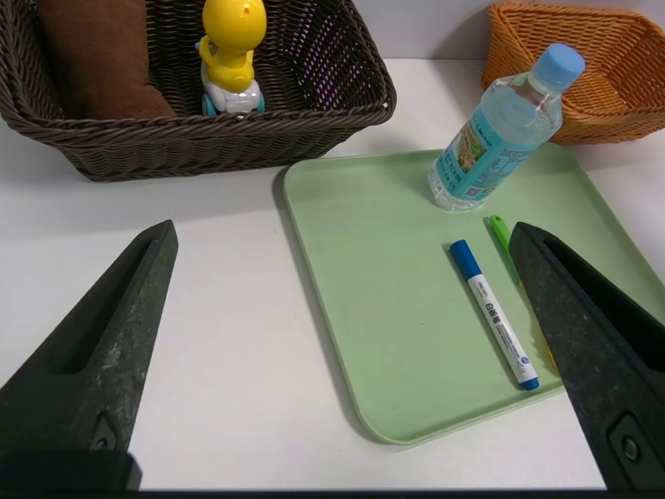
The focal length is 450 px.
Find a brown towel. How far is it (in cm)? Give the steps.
Pixel: (94, 28)
Edges: (56, 71), (146, 47)
Size in the image = √((146 - 56)² + (71 - 47)²) = 93 px
Physical size ≈ 7.4 cm
Distance from the camera = focal length · physical size / size in the image = 450 · 7.4 / 93 = 35.8 cm
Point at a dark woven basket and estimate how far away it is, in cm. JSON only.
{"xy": [322, 75], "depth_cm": 46.4}
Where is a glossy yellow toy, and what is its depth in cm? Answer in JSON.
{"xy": [235, 21], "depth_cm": 35.5}
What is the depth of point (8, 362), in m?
0.305
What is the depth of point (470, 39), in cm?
59.5
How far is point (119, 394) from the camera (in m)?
0.081
